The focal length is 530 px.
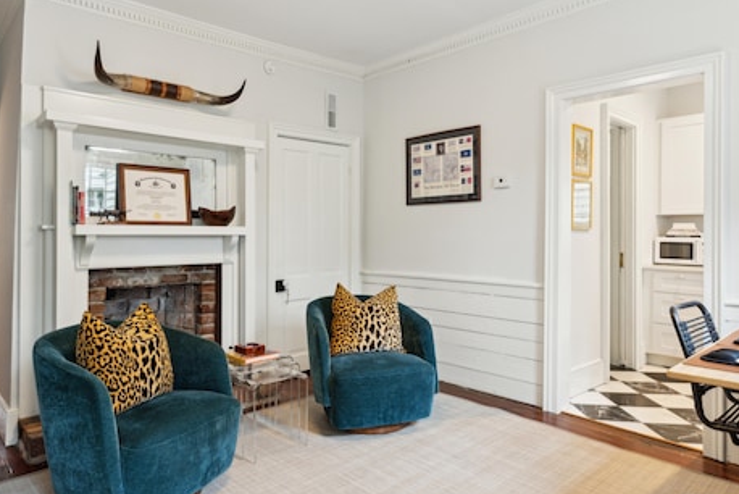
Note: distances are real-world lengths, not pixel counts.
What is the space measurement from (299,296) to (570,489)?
2.61 meters

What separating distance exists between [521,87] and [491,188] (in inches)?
29.1

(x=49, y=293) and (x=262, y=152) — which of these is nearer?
(x=49, y=293)

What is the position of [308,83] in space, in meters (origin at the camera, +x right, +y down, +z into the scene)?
(-0.53, -1.42, 4.56)

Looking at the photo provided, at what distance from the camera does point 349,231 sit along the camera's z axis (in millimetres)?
4916

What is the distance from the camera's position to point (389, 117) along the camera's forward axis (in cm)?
478

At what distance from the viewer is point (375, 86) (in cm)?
490

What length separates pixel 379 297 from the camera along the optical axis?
364cm

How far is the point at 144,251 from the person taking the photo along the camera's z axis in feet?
11.3

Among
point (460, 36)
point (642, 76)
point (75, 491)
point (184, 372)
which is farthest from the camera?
point (460, 36)

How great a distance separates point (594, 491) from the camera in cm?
256

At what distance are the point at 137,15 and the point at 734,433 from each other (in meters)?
4.01

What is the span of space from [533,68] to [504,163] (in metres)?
0.68

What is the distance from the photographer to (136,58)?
11.5 ft

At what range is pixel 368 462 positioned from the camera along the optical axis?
2810 mm

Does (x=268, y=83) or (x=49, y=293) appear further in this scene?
(x=268, y=83)

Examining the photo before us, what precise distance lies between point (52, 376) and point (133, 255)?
4.82 feet

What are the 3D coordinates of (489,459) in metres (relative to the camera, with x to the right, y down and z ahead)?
(0.65, 1.15, 2.89)

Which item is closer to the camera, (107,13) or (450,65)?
(107,13)

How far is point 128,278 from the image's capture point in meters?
3.43

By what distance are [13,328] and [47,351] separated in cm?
116

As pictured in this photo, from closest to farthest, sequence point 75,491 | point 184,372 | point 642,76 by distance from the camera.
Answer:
point 75,491 → point 184,372 → point 642,76

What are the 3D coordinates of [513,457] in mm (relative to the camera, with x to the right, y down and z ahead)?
(783, 1151, 2924)
